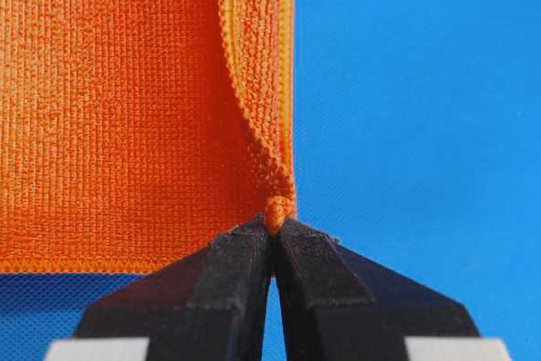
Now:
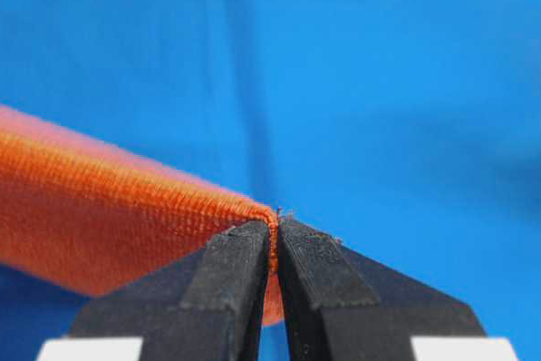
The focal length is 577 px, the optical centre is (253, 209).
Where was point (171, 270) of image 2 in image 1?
on the gripper
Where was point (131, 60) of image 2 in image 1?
out of view
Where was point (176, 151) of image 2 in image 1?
out of view
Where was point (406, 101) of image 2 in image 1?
out of view
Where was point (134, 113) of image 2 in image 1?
out of view
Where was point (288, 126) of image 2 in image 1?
out of view
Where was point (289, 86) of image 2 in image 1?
out of view
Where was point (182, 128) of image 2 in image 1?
out of view
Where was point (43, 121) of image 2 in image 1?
out of view
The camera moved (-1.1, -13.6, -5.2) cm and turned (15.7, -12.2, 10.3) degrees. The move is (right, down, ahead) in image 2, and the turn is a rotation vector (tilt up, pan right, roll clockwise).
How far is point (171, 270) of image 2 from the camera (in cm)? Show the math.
Same point in image 1: it moves with the camera, so can't triangulate
Depth ~ 9.8 cm
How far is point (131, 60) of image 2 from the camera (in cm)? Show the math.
Same point in image 1: out of view, so can't triangulate
Depth ~ 34.9 cm
